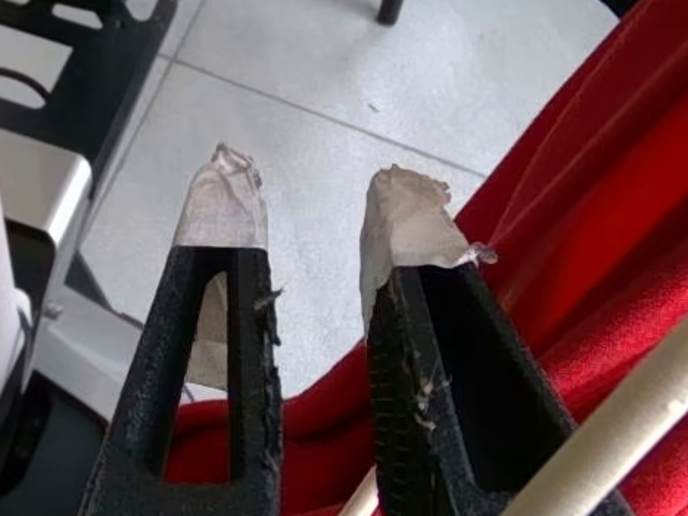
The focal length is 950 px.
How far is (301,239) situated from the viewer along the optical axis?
3.702 ft

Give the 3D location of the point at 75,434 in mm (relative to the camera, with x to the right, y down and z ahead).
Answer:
(-198, 130, 691)

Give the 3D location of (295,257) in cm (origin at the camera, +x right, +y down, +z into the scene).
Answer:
(-5.8, -0.1, 112.0)

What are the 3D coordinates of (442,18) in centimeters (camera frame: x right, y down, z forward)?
(13.9, -34.2, 137.7)

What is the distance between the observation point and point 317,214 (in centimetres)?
115.4

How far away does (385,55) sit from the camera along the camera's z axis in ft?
4.31

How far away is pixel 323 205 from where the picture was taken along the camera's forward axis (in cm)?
116.1

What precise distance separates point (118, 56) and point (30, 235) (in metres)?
0.14

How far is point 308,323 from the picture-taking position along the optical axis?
1.07 meters

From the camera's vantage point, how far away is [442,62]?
4.369 feet

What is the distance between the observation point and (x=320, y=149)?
120.2 centimetres

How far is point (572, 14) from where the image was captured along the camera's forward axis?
1442 millimetres

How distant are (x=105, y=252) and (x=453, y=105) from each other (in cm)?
51.4

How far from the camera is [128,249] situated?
1065 millimetres
